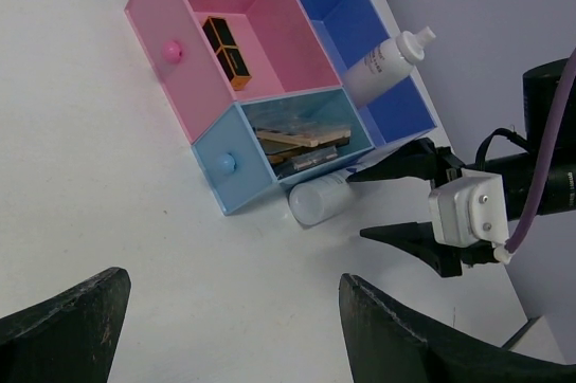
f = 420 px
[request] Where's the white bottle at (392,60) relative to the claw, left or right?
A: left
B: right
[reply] B
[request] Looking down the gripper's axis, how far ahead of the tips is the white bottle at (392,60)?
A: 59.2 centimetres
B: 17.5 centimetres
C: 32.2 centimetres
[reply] C
